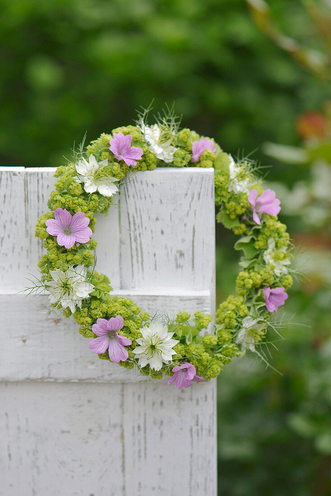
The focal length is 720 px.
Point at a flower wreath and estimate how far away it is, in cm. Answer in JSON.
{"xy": [123, 314], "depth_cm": 56.3}
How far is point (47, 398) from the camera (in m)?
0.631
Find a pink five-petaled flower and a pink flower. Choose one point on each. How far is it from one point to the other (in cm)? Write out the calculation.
Pink five-petaled flower: at (110, 338), depth ≈ 56.3 cm
Pink flower: at (69, 227), depth ≈ 56.4 cm
Gap in the image plane ≈ 9.3 cm
Depth gap = 56.4 − 56.3 = 0.1 cm
Distance = √(gap in the image plane² + depth gap²) = √(9.3² + 0.1²) = 9.3 cm
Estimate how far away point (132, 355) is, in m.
0.566
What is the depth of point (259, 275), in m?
0.596
